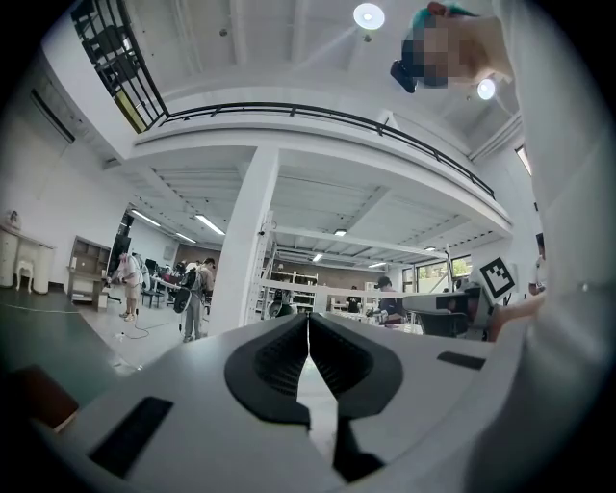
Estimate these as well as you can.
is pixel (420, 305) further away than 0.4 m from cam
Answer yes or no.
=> No.
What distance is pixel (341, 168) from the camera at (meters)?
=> 1.39 m.
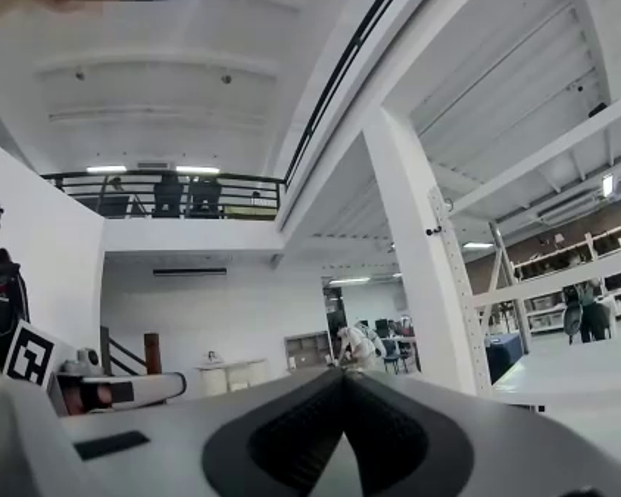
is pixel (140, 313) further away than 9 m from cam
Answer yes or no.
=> No.
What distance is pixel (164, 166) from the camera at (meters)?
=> 5.69 m.
